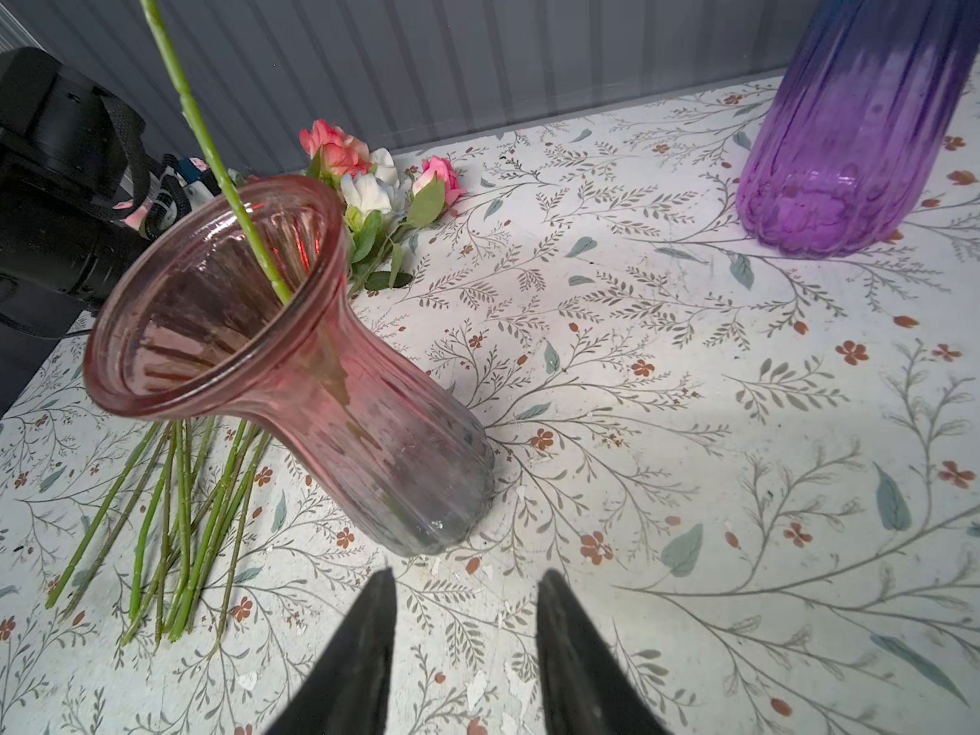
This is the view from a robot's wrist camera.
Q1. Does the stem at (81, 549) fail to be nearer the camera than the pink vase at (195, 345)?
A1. yes

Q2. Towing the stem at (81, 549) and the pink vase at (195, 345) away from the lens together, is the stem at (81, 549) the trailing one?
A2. no

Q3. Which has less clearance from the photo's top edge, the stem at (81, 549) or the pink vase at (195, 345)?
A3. the pink vase

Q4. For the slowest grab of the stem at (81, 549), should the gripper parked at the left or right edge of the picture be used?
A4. right

